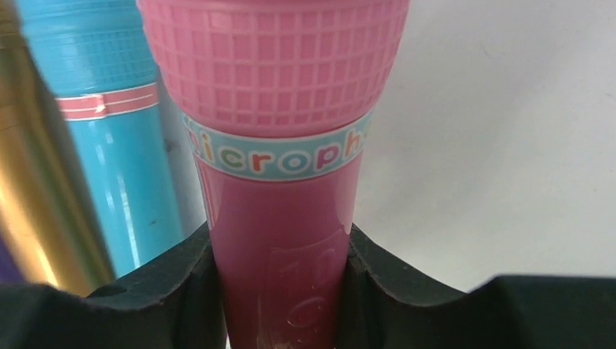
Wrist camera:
point (590,258) to point (529,234) dist (centimetres)	3.0
true distance point (227,255) to point (513,201) (centimetres)	14.2
camera range to point (590,258) (centimetres)	18.4
excess range of point (513,201) relative to point (227,255) (centimetres)	9.1
lens-to-point (523,176) distance (centimetres)	17.5
